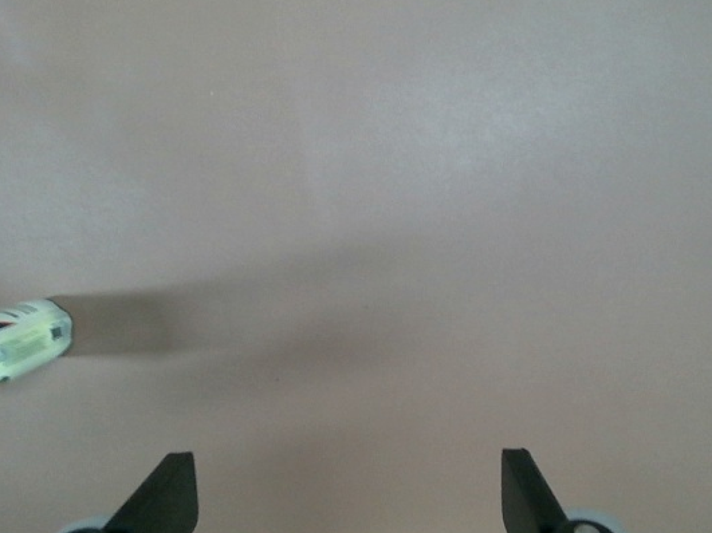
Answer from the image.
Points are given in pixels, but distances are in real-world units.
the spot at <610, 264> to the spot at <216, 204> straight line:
44.5 centimeters
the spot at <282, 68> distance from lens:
55.8 centimeters
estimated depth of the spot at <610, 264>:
56.2 centimeters
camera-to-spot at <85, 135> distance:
59.0 centimeters
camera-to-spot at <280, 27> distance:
55.1 centimeters
